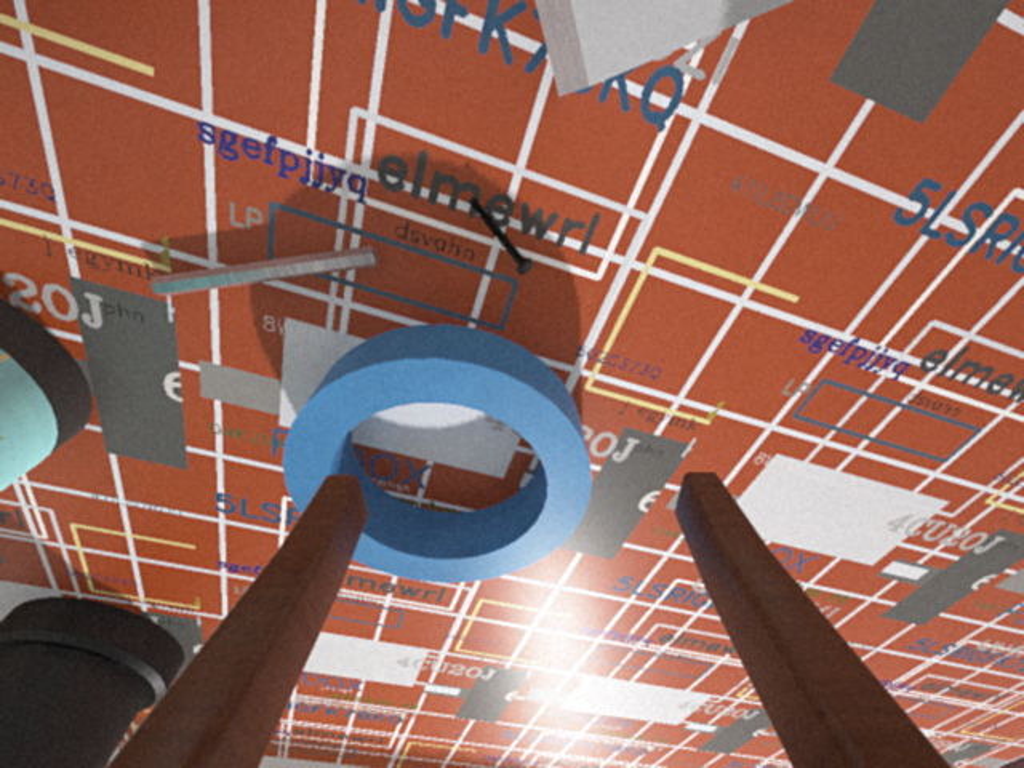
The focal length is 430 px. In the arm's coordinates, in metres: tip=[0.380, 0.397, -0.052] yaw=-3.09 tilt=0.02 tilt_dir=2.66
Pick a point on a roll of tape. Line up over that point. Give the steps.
Roll of tape: pixel (468, 381)
Going straight down, the gripper lands at: (517, 408)
Error right in the image: about -0.015 m
Error up in the image: about 0.010 m
Image right, in the arm's axes = (cos(yaw), sin(yaw)) = (cos(-3.09), sin(-3.09)) = (-0.999, -0.052)
Image up, in the arm's axes = (-sin(yaw), cos(yaw)) = (0.052, -0.999)
Move = error right * image right + error up * image up = -0.015 * (-0.999, -0.052) + 0.010 * (0.052, -0.999) = (0.016, -0.009) m
Goal = tip + move = (0.380, 0.397) + (0.016, -0.009) = (0.396, 0.388) m
Distance to move = sqrt(0.016^2 + (-0.009)^2) = 0.018 m
Lined up already (within 0.02 m)? 0.018 < 0.02, so yes
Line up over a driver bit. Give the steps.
Driver bit: pixel (266, 271)
Going straight down, the gripper lands at: (517, 408)
Error right in the image: about -0.074 m
Error up in the image: about 0.038 m
Image right, in the arm's axes = (cos(yaw), sin(yaw)) = (cos(-3.09), sin(-3.09)) = (-0.999, -0.052)
Image up, in the arm's axes = (-sin(yaw), cos(yaw)) = (0.052, -0.999)
Move = error right * image right + error up * image up = -0.074 * (-0.999, -0.052) + 0.038 * (0.052, -0.999) = (0.076, -0.034) m
Goal = tip + move = (0.380, 0.397) + (0.076, -0.034) = (0.456, 0.363) m
Distance to move = sqrt(0.076^2 + (-0.034)^2) = 0.083 m
Lined up already (within 0.02 m)? 0.083 >= 0.02, so no
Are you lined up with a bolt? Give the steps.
Bolt: pixel (503, 237)
Going straight down, the gripper lands at: (517, 408)
Error right in the image: about -0.004 m
Error up in the image: about 0.046 m
Image right, in the arm's axes = (cos(yaw), sin(yaw)) = (cos(-3.09), sin(-3.09)) = (-0.999, -0.052)
Image up, in the arm's axes = (-sin(yaw), cos(yaw)) = (0.052, -0.999)
Move = error right * image right + error up * image up = -0.004 * (-0.999, -0.052) + 0.046 * (0.052, -0.999) = (0.006, -0.046) m
Goal = tip + move = (0.380, 0.397) + (0.006, -0.046) = (0.386, 0.351) m
Distance to move = sqrt(0.006^2 + (-0.046)^2) = 0.046 m
Lined up (within 0.02 m)? 0.046 >= 0.02, so no
